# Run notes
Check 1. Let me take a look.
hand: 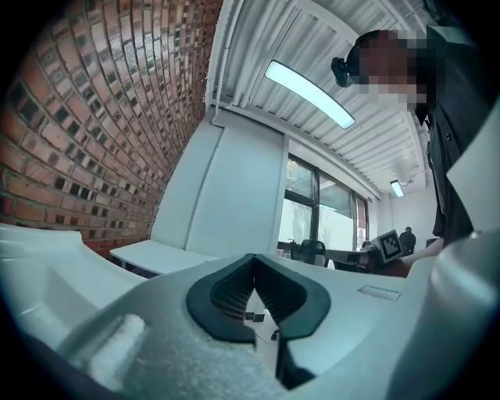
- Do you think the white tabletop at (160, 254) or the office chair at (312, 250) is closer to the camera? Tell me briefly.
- The white tabletop, it seems.
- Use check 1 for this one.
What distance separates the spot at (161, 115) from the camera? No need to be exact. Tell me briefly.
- Depth: 0.6 meters.
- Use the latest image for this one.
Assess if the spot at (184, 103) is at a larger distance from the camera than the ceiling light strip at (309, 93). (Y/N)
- N.
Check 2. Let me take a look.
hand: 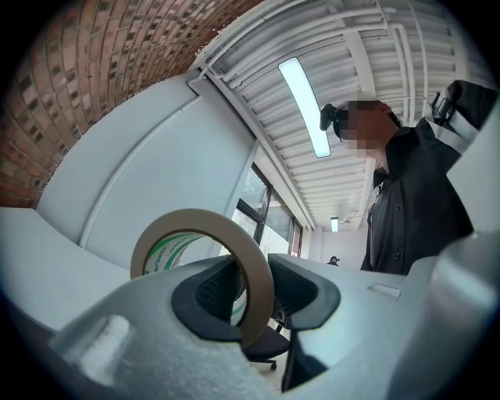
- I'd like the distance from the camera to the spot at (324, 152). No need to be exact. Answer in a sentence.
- It's about 1.3 meters away.
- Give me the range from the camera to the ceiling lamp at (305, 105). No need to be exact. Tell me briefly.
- Around 1.0 meters.
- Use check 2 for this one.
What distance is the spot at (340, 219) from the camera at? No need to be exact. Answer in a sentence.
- It's 3.5 meters away.
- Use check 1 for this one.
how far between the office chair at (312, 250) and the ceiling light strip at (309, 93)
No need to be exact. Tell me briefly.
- Just about 1.8 meters.
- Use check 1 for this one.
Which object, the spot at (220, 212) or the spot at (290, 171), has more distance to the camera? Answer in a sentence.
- The spot at (290, 171) is more distant.
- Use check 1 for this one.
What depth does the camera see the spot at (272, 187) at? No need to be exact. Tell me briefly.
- Estimated at 1.5 meters.
